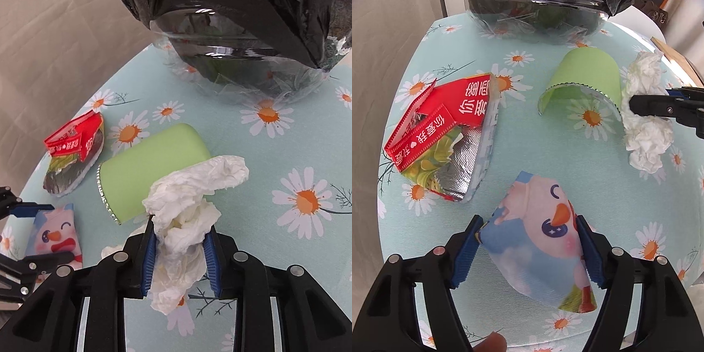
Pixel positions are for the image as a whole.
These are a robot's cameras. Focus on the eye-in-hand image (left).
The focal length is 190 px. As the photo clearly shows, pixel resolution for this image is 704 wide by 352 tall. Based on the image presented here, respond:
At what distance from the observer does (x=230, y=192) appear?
15.8 centimetres

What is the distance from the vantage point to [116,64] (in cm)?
49.6

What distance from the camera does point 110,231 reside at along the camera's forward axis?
0.17 meters

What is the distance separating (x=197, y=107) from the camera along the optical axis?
0.682 feet

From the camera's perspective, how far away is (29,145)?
394 millimetres

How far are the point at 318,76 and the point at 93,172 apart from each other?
0.26 m

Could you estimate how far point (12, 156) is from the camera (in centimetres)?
36.0

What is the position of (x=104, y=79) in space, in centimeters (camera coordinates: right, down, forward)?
(-21.4, -28.9, 49.4)

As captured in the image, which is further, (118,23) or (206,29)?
(118,23)

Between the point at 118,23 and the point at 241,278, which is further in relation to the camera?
the point at 118,23

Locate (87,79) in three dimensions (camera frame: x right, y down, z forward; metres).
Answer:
(-0.249, -0.270, 0.449)

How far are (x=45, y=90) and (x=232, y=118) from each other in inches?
17.86

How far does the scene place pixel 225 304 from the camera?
0.396 feet

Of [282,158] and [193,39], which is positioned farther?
[282,158]

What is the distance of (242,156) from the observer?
168 millimetres

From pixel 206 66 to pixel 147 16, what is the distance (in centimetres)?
7.4

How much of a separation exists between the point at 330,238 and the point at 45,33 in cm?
60.9
